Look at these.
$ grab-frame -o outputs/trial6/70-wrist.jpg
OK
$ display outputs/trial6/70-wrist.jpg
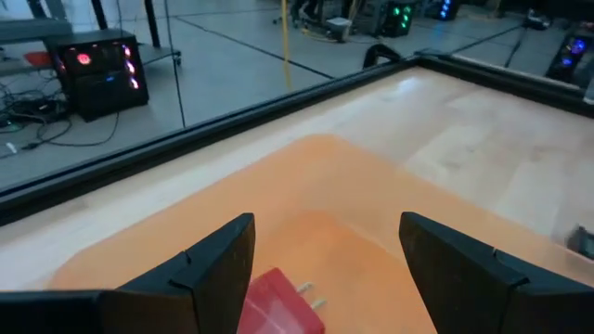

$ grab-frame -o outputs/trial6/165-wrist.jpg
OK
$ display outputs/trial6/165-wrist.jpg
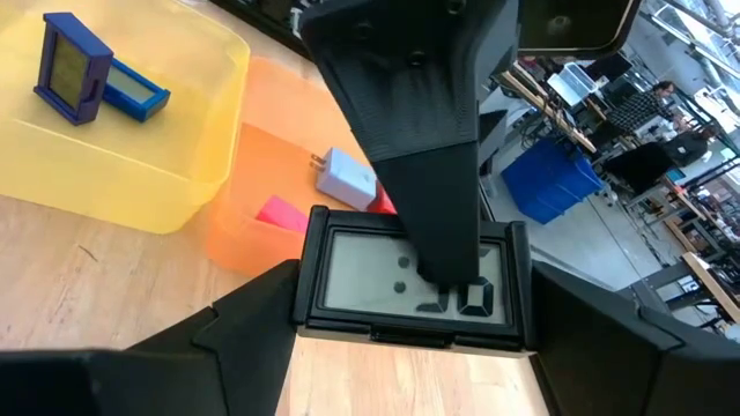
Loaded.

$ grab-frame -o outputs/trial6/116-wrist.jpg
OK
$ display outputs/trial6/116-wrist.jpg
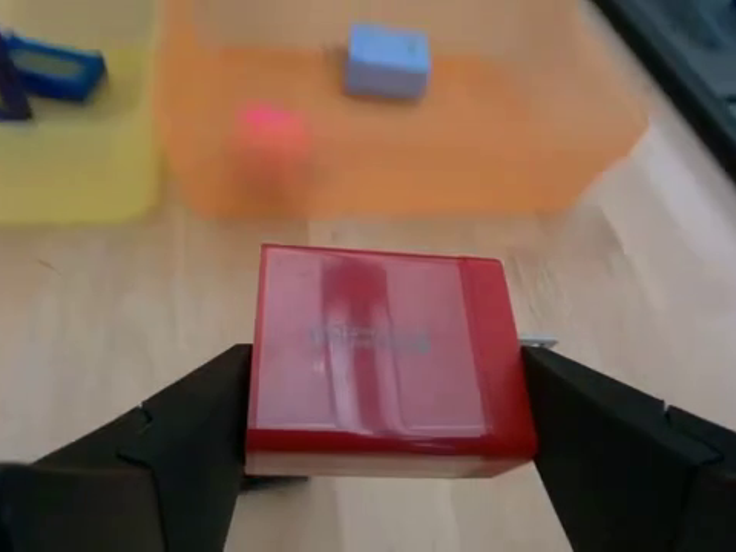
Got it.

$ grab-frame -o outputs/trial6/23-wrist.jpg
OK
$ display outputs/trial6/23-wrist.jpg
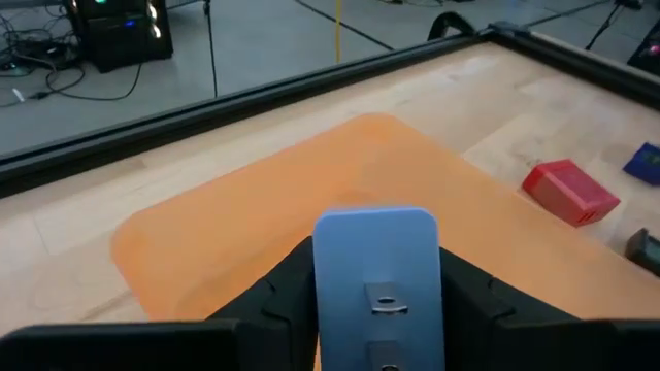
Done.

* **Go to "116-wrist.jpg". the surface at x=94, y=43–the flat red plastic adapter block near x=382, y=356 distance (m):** 0.354
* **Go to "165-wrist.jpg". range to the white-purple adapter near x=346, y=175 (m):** 0.371
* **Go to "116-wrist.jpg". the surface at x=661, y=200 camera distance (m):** 0.339
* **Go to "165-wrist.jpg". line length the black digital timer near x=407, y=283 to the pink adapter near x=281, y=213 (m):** 0.199
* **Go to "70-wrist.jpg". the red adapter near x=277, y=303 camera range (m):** 0.156
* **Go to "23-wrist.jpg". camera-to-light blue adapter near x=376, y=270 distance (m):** 0.075
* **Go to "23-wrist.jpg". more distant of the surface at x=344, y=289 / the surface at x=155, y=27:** surface at x=155, y=27
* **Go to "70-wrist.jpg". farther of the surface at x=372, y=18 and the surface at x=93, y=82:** surface at x=372, y=18
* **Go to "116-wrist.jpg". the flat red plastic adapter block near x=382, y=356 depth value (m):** 0.098
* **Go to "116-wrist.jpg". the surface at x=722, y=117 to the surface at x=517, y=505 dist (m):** 0.340
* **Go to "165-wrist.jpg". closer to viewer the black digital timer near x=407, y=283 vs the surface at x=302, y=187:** black digital timer near x=407, y=283
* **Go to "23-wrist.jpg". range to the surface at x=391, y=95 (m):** 0.405
